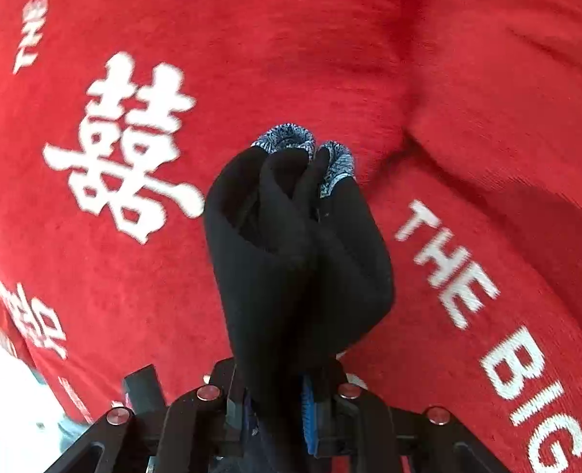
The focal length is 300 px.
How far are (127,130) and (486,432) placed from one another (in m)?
0.38

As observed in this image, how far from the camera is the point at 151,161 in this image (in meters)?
0.27

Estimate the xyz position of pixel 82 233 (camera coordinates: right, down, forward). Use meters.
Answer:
(-0.273, -0.009, 0.321)

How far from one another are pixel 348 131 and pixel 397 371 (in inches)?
7.52

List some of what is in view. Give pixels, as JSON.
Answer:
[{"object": "blue-grey waistband", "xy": [286, 136]}, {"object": "black pants", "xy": [297, 270]}]

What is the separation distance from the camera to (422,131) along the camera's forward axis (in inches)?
8.52

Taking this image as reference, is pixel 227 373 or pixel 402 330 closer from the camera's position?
pixel 227 373

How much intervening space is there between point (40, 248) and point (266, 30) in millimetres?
419

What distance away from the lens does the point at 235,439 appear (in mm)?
65

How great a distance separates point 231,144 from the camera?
0.854 feet

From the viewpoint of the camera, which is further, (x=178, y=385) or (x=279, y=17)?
(x=178, y=385)

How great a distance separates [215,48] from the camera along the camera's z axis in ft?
0.72

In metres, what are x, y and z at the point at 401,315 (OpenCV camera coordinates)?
(0.079, 0.055, 0.195)

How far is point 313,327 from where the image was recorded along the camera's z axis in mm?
86

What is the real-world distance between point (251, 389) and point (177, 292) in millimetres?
292

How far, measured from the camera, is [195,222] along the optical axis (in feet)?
0.97

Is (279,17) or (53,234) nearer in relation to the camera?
(279,17)

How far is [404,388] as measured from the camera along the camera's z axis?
0.554 ft
